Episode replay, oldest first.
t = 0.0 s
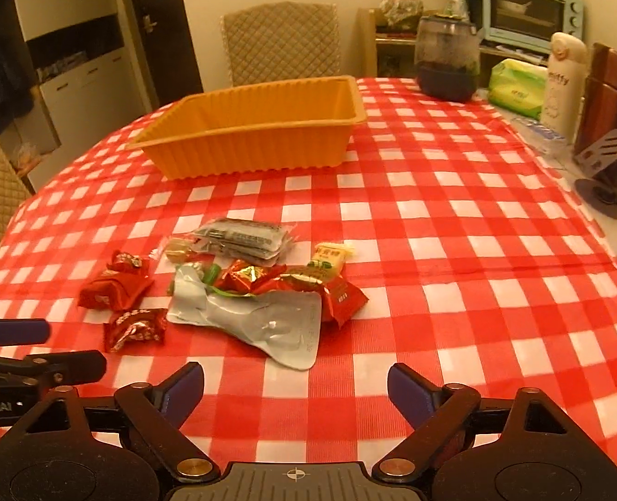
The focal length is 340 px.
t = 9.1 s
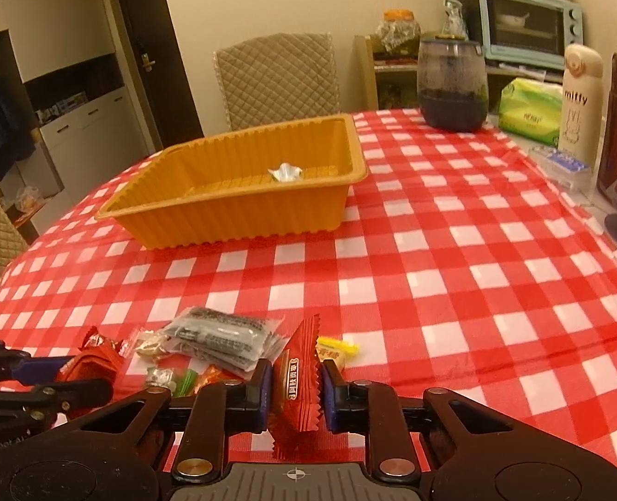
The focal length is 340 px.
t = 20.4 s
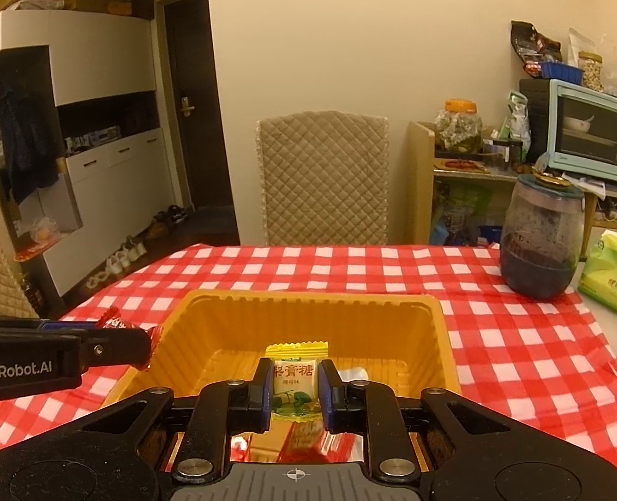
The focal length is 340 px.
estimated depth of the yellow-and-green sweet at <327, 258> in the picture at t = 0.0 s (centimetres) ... 26
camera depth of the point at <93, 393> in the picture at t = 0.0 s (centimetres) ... 19
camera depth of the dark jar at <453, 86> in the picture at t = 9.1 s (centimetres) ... 47
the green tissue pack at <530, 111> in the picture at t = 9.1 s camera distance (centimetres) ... 47
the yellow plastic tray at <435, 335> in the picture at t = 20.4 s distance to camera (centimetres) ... 28
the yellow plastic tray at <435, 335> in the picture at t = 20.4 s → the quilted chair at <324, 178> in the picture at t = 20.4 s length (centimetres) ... 89
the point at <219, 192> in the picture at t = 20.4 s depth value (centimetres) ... 317
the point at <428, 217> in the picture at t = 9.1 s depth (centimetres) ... 32
